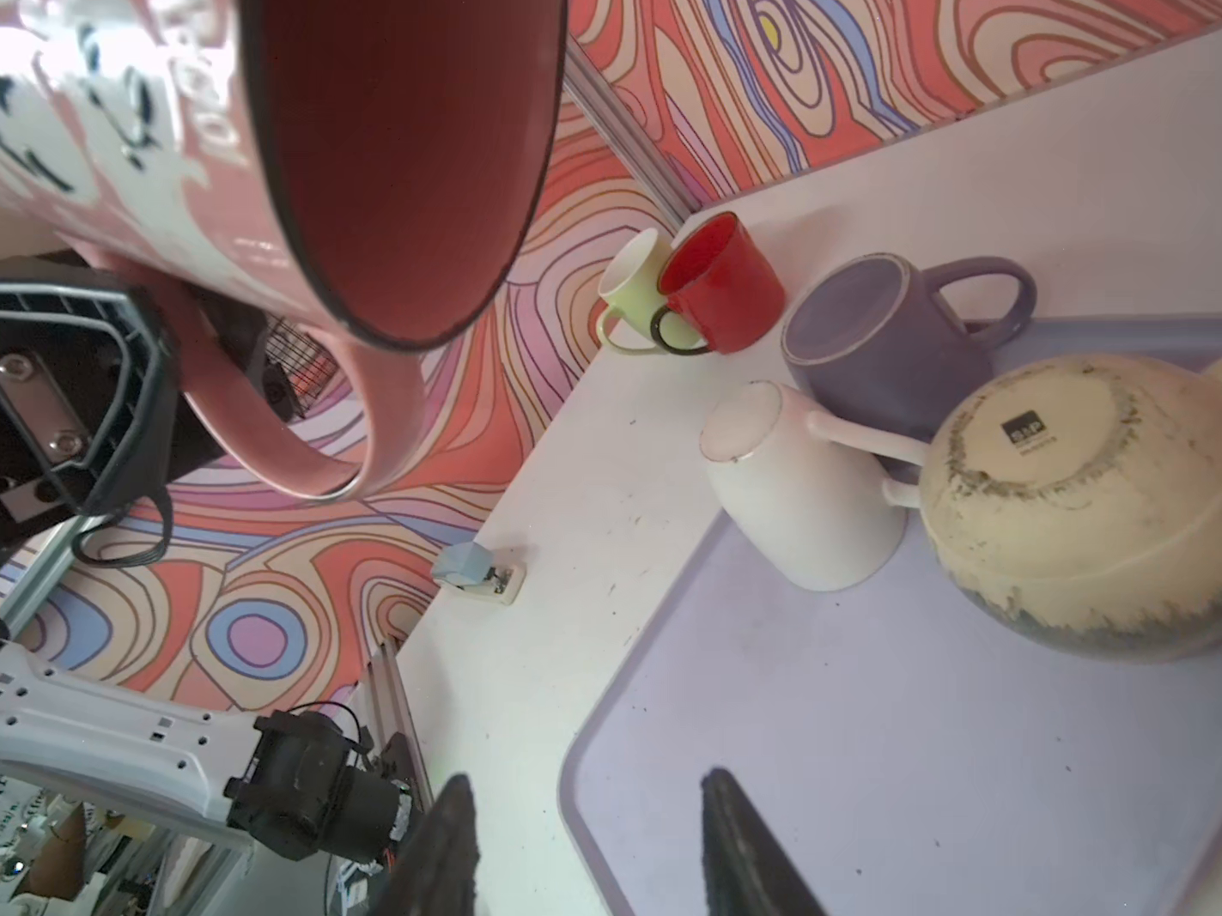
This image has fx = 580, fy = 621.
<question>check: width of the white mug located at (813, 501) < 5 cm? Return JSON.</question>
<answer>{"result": false}</answer>
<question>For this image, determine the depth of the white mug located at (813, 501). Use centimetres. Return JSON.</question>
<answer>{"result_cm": 28.2}</answer>
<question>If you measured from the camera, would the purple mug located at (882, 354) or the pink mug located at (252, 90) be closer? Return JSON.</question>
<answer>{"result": "pink mug"}</answer>
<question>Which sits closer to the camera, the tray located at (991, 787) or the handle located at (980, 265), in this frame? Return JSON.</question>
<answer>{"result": "tray"}</answer>
